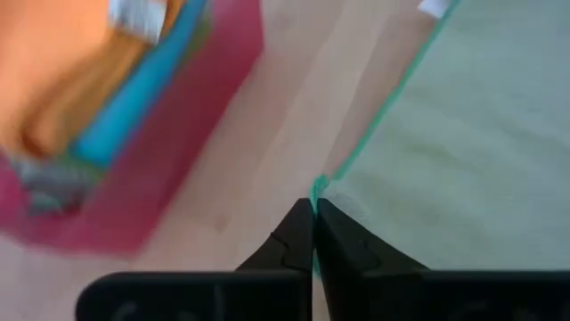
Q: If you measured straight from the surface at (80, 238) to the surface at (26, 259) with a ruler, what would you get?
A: 10.4 cm
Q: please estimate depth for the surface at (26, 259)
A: 21.4 cm
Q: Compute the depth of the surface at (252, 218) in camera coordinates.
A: 20.0 cm
